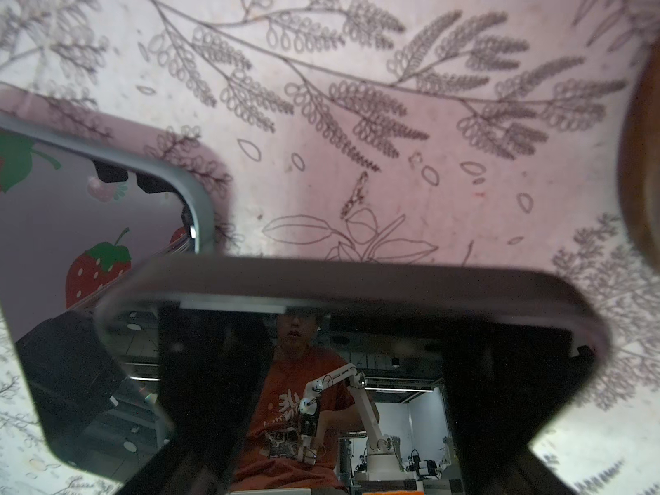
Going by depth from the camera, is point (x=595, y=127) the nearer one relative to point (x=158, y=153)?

yes

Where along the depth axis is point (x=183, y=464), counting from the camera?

6.6cm

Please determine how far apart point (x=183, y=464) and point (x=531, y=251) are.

9.9cm

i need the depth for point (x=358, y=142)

6.9cm

